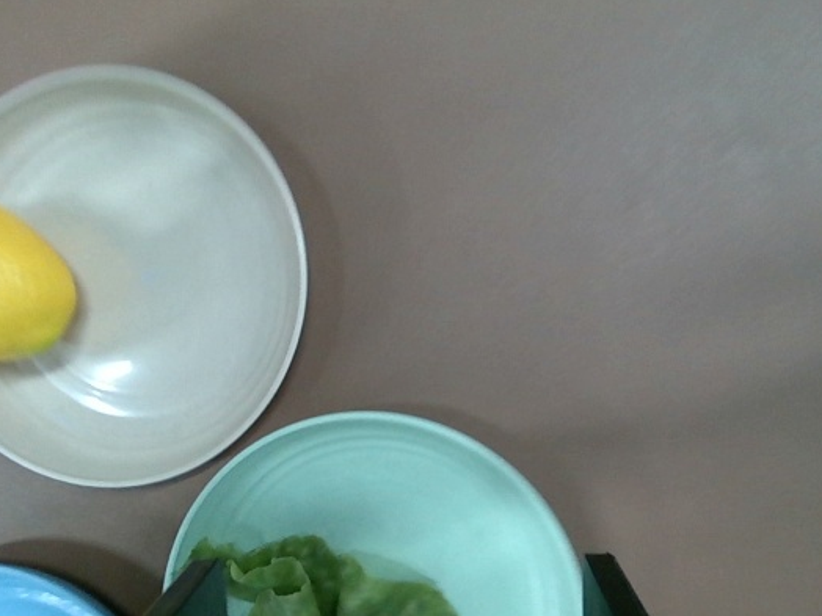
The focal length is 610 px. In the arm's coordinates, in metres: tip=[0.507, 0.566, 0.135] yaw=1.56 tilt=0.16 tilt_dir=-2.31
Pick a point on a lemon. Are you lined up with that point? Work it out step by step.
Lemon: at (8, 287)
Spot straight below the gripper: (451, 468)
Offset right in the image ≈ -0.195 m
Offset up in the image ≈ 0.087 m
Image right, in the arm's axes = (cos(yaw), sin(yaw)) = (cos(1.56), sin(1.56)) = (0.011, 1.000)
Image up, in the arm's axes = (-sin(yaw), cos(yaw)) = (-1.000, 0.011)
Move = offset right × image right + offset up × image up = -0.195 × (0.011, 1.000) + 0.087 × (-1.000, 0.011) = (-0.089, -0.194) m
Target = tip + move = (0.507, 0.566) + (-0.089, -0.194) = (0.418, 0.372) m
Length of the move = √((-0.089)² + (-0.194)²) = 0.213 m
Lined up (within 0.02 m)? 0.213 ≥ 0.02, so no
